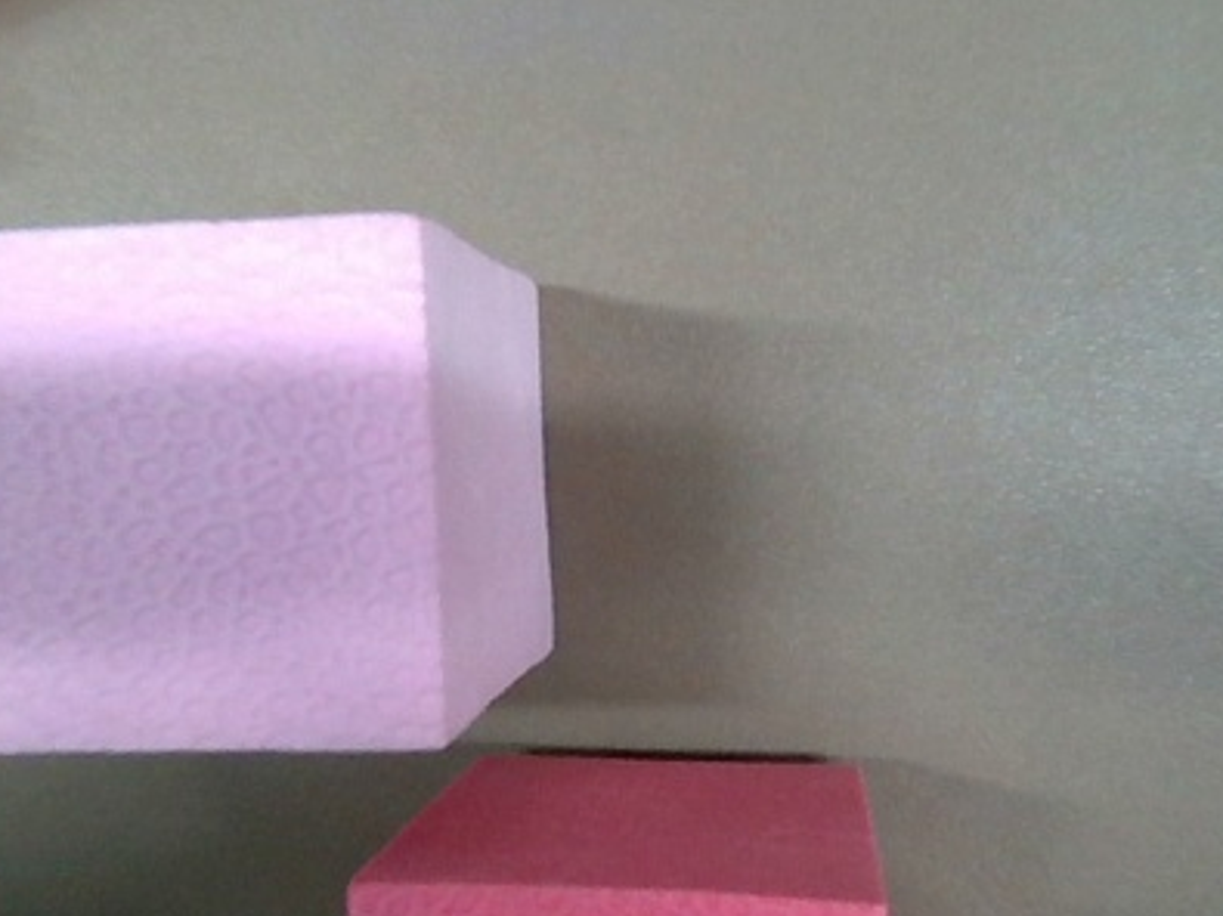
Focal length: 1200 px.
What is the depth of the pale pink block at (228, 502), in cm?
12.8
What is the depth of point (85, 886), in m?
0.207
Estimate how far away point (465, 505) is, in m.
0.141
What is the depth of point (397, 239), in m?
0.123
